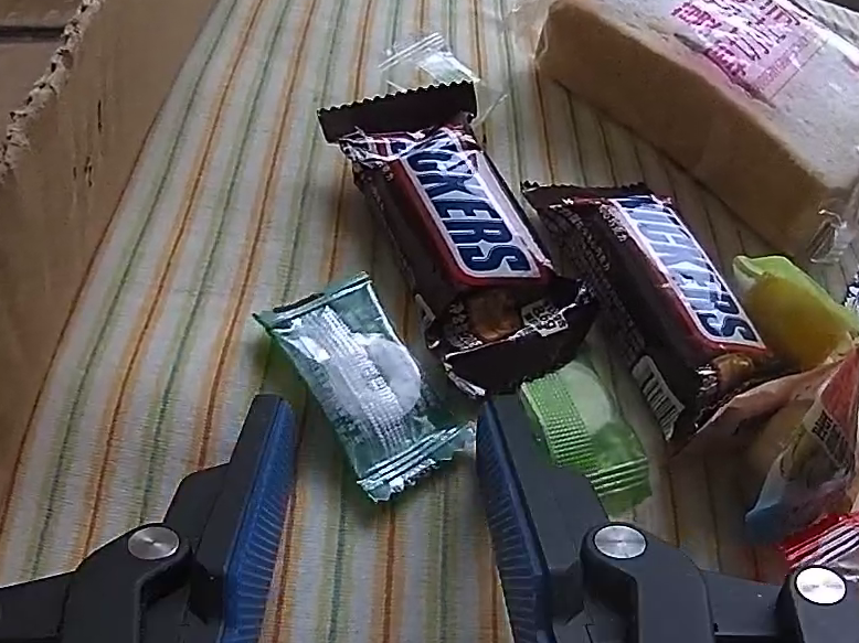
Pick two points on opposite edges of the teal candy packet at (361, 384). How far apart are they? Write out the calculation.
Actual span ~ 2.1 cm
Endpoints: (321, 409), (412, 353)
Apparent span = sqrt((412 - 321)**2 + (409 - 353)**2) = 107 px
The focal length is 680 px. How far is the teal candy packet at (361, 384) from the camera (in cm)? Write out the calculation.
Depth = focal length * actual span / apparent span = 680 * 2.1 / 107 = 13.3 cm
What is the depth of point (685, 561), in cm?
7.1
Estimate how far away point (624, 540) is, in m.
0.076
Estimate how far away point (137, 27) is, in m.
0.131
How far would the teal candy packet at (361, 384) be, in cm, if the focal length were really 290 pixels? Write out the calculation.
Depth = focal length * actual span / apparent span = 290 * 2.1 / 107 = 5.7 cm
